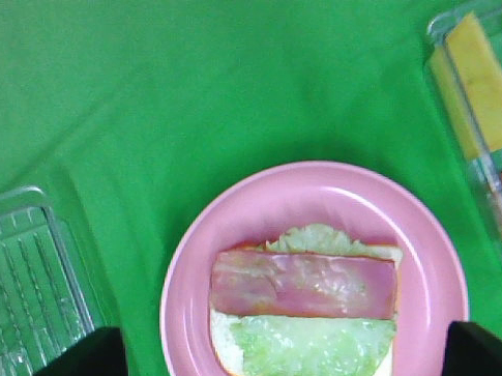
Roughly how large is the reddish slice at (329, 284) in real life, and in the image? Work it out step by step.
Real size ≈ 12.6 cm
Edge pixels: (212, 282), (396, 286)
Apparent size = √((396 - 212)² + (286 - 282)²) = 184 px
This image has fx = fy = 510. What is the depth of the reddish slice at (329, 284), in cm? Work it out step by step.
Distance = focal length · real size / apparent size = 510 · 12.6 / 184 = 34.9 cm
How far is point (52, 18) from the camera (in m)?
0.36
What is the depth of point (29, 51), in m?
0.36
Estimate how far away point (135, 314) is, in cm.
36.5
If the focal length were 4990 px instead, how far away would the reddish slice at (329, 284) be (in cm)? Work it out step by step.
Distance = focal length · real size / apparent size = 4990 · 12.6 / 184 = 341.7 cm
